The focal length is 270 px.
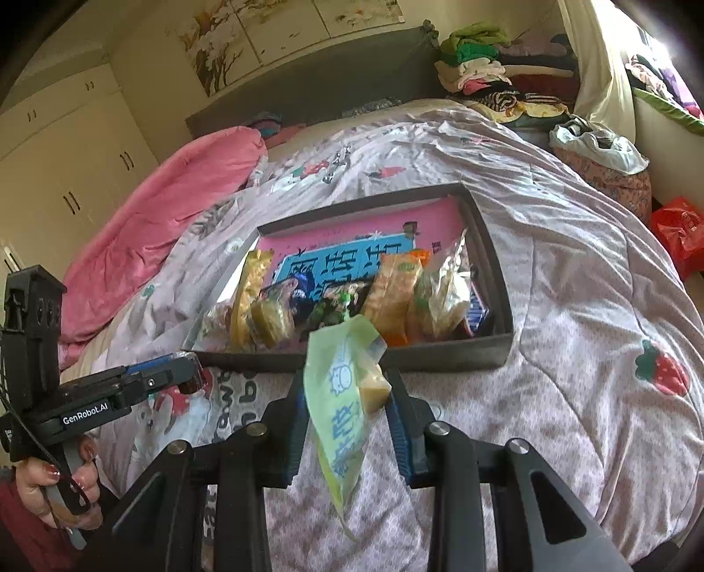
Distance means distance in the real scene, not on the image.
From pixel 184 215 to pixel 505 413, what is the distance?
0.845 metres

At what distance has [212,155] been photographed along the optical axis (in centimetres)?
77.7

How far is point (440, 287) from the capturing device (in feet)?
0.516

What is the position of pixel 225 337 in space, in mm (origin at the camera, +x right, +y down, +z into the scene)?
(-124, 29, 250)

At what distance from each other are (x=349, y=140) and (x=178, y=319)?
2.222 feet

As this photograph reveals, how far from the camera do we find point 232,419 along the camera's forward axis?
20.7cm

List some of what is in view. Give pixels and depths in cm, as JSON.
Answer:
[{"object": "pale green packet", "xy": [341, 396], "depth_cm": 9.6}]

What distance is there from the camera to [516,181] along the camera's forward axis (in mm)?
300

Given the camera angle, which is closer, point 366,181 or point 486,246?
point 486,246

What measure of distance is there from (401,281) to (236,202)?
1.681ft

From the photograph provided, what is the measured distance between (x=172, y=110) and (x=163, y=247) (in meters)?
2.377

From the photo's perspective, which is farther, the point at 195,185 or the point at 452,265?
the point at 195,185

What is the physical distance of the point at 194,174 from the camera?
72.4cm

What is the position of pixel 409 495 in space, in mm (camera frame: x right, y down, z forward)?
(37, 113, 132)

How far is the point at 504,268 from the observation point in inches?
8.64

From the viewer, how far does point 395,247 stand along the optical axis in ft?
0.937

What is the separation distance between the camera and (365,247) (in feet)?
0.986

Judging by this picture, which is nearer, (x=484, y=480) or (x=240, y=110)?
(x=484, y=480)
